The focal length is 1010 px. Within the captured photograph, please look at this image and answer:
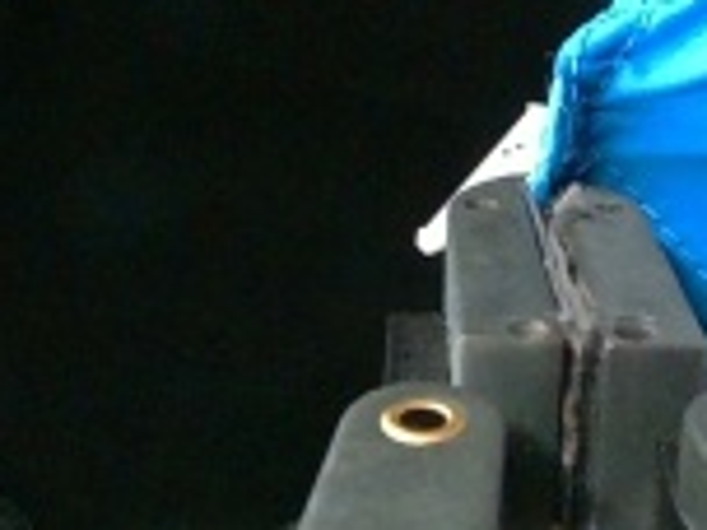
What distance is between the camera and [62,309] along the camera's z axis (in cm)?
129.3

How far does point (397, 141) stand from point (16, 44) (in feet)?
1.55

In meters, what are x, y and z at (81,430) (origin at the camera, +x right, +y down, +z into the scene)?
(-0.349, 0.212, 1.369)

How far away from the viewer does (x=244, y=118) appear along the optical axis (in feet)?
4.12

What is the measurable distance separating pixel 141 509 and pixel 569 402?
1.43m

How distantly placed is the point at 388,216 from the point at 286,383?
0.900ft

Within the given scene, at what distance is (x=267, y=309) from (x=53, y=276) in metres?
0.27

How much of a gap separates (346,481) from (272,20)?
1193mm

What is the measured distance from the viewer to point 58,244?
1.26 meters

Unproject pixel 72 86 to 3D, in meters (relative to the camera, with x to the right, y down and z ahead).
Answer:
(-0.321, -0.208, 1.186)

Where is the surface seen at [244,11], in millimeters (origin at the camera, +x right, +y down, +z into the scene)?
(-128, -302, 1202)

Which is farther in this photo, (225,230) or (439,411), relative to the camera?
(225,230)

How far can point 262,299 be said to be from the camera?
1361 millimetres

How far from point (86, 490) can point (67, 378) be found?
0.17 metres

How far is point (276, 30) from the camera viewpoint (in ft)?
4.00

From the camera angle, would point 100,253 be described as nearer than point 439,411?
No

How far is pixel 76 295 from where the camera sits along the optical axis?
1290mm

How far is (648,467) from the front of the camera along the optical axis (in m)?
0.08

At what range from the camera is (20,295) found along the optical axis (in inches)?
50.07

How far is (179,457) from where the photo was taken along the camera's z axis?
142.5 centimetres
